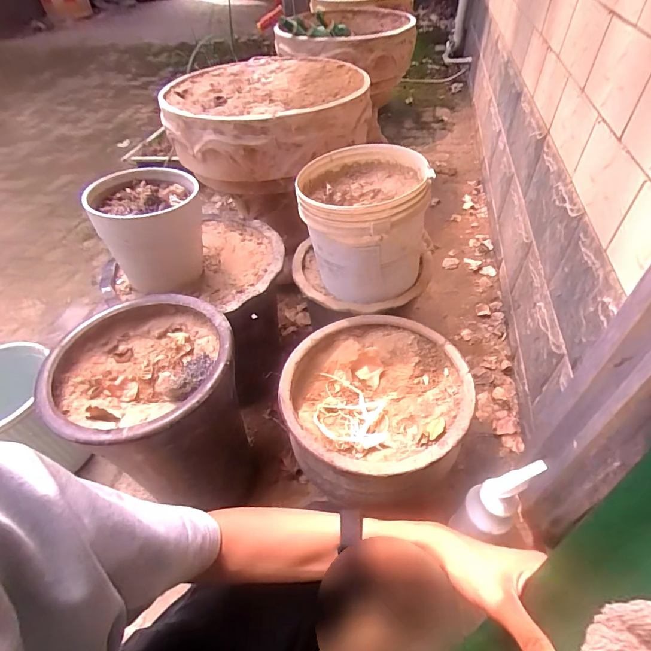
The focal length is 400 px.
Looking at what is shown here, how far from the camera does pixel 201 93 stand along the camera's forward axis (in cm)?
111.6

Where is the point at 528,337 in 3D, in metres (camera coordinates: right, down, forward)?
(0.501, 0.029, 0.984)

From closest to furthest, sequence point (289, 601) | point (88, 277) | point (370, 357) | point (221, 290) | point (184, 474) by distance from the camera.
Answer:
point (289, 601)
point (184, 474)
point (370, 357)
point (221, 290)
point (88, 277)

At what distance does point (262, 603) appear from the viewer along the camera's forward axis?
48.7cm

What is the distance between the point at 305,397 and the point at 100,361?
0.350 metres

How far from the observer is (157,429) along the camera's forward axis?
51.8 centimetres

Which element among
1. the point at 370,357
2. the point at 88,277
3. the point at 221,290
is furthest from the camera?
the point at 88,277

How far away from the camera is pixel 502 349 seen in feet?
3.744

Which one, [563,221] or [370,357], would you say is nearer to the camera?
[370,357]

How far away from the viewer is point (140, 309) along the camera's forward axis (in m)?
0.713

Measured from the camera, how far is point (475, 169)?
1.900 metres

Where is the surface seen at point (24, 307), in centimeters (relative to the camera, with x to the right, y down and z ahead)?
(-102.1, -6.2, 135.1)

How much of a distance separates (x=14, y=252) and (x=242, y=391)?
1232 millimetres

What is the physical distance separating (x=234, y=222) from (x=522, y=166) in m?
0.890

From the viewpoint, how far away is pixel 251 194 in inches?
41.10

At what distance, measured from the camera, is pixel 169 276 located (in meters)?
0.814

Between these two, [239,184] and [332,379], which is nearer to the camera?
[332,379]

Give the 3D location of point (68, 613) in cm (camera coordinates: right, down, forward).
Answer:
(-17.0, 19.0, 26.4)

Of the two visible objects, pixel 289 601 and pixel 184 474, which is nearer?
pixel 289 601

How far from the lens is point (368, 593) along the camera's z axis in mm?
477

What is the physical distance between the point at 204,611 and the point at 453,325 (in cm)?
98.9

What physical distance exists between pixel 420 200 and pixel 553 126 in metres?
0.533

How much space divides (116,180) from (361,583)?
2.675 ft
